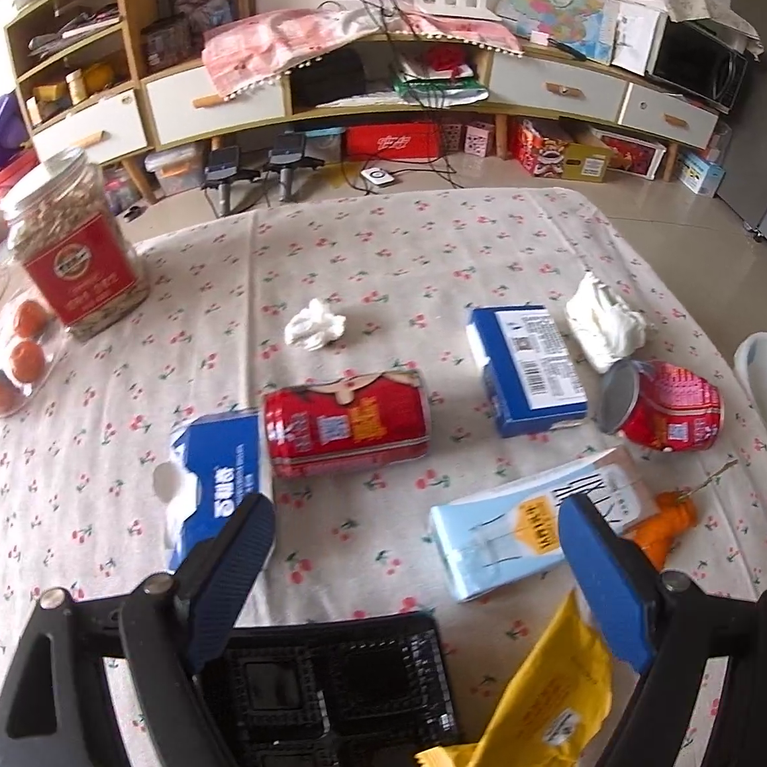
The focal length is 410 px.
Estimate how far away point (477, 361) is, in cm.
28.0
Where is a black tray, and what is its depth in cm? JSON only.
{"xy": [339, 710], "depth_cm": 15.2}
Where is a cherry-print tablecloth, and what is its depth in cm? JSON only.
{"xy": [365, 266], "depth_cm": 33.0}
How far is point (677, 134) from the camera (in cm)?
103.0
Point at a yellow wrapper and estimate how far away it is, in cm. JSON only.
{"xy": [538, 710], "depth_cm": 13.8}
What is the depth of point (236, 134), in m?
0.894
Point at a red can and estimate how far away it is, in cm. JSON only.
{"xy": [346, 422], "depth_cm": 19.9}
